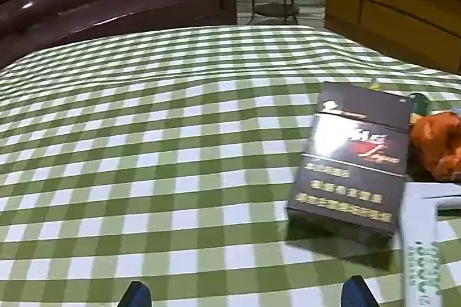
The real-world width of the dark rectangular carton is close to 5.5 centimetres.
